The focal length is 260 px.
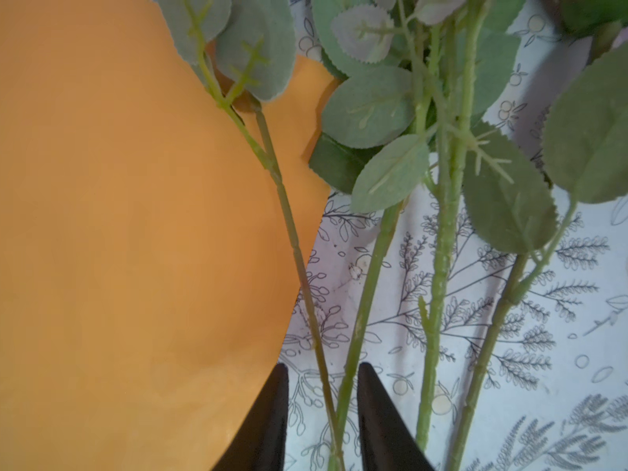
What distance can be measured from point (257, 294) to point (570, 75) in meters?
0.175

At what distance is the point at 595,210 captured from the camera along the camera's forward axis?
0.119 meters

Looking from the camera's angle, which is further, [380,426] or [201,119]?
[201,119]

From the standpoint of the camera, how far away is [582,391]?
12.0 centimetres

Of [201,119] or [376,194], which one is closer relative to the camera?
[376,194]

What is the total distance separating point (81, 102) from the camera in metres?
0.121

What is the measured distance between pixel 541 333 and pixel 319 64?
0.512ft

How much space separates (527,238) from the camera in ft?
0.343

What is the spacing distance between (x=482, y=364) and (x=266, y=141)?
0.133 m

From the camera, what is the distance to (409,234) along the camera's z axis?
0.121m

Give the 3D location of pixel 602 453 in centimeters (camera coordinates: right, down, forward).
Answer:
(13.5, 9.5, 12.0)

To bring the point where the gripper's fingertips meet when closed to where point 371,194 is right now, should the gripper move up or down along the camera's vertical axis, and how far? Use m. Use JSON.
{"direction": "up", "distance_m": 0.062}

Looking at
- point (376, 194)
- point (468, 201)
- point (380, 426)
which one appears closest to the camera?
point (380, 426)

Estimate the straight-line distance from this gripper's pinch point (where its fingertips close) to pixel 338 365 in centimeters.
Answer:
2.9

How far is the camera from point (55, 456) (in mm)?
123

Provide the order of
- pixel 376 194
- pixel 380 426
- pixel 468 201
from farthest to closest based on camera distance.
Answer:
1. pixel 468 201
2. pixel 376 194
3. pixel 380 426

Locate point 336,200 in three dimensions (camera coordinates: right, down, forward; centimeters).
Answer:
(1.1, -1.5, 12.1)

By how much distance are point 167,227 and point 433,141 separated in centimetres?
11.7

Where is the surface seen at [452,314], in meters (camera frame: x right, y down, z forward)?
(0.064, 0.034, 0.121)

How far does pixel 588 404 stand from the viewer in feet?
0.394

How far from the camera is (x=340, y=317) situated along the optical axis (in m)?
0.121

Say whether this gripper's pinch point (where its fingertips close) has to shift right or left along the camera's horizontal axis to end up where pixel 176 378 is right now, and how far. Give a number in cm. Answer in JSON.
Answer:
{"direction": "left", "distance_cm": 6.4}

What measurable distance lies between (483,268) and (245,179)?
116mm

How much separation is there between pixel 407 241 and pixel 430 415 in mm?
74

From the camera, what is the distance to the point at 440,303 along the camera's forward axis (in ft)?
0.369

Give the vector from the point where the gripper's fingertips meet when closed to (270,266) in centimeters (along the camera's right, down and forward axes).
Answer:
(-2.2, -3.5, 2.6)
